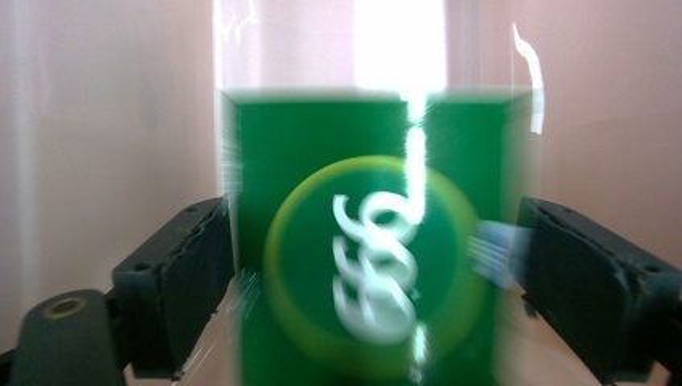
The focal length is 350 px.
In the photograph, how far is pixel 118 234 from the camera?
0.185 meters

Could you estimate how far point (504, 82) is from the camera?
188mm

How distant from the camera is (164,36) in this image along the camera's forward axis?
0.182m

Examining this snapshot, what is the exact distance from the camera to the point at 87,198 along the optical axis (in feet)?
0.602

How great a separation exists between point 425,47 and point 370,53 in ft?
0.097

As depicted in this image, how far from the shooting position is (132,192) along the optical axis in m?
0.184

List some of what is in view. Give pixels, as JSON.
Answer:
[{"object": "carton", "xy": [322, 145]}]

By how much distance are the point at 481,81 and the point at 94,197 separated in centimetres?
21.6

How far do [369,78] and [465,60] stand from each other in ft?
0.174

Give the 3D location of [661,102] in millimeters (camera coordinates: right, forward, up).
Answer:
(178, 192, 50)

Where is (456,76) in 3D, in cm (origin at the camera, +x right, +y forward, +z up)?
(6.2, 18.7, 6.2)

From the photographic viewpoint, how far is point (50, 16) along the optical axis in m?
0.180

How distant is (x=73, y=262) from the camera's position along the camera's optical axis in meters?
0.185

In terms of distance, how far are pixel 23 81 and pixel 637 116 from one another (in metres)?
0.330

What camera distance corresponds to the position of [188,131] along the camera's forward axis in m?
0.184
